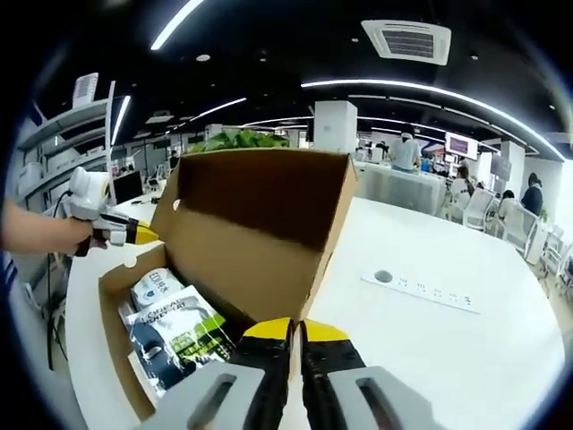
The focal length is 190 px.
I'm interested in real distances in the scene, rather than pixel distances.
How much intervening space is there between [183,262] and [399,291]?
380mm

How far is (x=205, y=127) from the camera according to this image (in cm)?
532.9

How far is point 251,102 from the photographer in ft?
14.810

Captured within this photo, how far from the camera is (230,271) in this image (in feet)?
0.639

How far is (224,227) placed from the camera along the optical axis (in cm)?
21.6

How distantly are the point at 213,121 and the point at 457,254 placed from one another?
7.077 m

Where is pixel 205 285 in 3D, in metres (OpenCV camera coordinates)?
(-0.113, 0.069, 0.213)

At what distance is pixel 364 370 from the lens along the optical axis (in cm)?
5.5

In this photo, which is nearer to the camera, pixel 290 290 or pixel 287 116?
pixel 290 290

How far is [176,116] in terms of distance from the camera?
14.132 feet

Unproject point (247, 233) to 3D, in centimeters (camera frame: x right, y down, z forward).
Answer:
(-5.0, 0.3, 19.5)

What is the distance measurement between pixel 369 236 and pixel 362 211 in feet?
0.746

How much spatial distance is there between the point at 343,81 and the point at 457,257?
4.183m

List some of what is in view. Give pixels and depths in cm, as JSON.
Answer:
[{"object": "packets", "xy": [170, 336], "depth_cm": 14.8}]

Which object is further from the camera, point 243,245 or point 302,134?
point 302,134

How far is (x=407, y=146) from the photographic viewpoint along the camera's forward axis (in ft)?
6.577

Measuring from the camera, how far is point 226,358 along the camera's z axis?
0.476ft

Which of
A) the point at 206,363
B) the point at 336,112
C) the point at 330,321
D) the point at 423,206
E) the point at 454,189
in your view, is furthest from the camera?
the point at 336,112
